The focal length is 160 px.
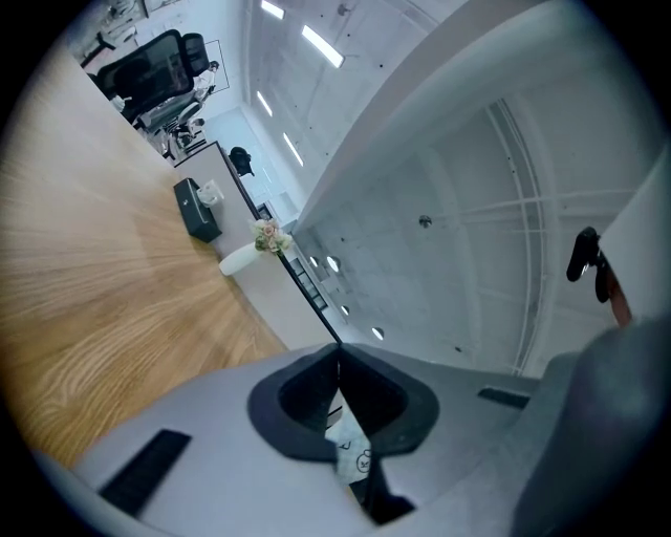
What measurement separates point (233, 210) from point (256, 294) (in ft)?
1.33

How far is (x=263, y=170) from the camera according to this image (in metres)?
4.23

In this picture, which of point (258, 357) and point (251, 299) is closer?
point (258, 357)

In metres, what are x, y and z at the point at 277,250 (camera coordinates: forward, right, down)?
(0.615, -0.243, -0.059)

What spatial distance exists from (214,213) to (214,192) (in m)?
0.12

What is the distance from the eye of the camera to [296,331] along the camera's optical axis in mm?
770

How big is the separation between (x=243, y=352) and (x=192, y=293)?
22.6cm

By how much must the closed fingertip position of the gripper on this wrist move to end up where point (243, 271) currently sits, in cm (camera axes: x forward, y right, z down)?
(55.7, -44.0, -2.3)

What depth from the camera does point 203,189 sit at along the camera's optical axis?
0.49 meters

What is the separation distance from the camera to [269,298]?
0.72 meters

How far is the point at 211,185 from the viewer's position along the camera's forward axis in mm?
501

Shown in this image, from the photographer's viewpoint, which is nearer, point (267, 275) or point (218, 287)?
point (218, 287)

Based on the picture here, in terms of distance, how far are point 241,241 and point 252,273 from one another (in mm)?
152

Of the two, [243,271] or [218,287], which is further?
[243,271]

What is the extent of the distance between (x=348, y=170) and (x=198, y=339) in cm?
200.8

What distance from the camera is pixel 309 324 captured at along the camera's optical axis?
0.79 metres

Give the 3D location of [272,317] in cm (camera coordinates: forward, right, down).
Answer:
(72.4, -32.0, 26.1)

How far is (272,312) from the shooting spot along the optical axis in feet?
2.37

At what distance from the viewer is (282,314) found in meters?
0.74

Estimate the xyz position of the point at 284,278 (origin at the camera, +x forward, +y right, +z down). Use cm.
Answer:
(73.7, -25.3, 6.7)

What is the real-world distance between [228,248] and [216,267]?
0.14 metres

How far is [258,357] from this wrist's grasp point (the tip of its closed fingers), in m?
0.52

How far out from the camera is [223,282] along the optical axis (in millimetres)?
523
